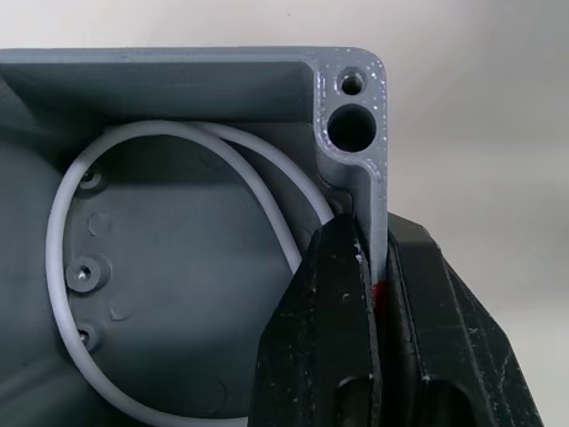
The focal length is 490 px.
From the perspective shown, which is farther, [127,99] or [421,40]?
[421,40]

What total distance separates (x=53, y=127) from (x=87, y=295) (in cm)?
3.7

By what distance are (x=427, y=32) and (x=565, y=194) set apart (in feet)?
0.171

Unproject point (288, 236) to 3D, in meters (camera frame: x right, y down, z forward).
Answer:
(0.001, 0.005, 0.106)

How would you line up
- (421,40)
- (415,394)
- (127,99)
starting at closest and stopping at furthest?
(415,394) → (127,99) → (421,40)

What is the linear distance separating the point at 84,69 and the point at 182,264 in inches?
1.91

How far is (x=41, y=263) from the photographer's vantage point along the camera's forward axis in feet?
0.353

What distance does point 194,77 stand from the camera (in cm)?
7.8

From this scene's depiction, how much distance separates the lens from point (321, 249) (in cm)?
7.7

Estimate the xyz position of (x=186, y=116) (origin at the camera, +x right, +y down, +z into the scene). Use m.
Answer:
(-0.021, -0.021, 0.106)

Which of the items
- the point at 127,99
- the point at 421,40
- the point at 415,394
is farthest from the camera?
the point at 421,40

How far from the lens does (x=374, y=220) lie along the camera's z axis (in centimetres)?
7.4

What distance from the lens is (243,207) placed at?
0.109 m

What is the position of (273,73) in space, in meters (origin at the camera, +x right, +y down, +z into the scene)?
(-0.002, -0.022, 0.076)

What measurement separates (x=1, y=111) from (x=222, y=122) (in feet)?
0.141

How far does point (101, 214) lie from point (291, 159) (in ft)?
0.143

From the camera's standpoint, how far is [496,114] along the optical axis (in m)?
0.114

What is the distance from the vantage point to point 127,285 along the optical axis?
110 millimetres

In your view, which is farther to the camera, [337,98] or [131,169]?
[131,169]

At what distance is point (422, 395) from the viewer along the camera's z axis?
58 millimetres

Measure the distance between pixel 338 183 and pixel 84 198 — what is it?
5.8cm

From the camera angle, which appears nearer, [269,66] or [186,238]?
[269,66]

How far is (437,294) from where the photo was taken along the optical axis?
67mm
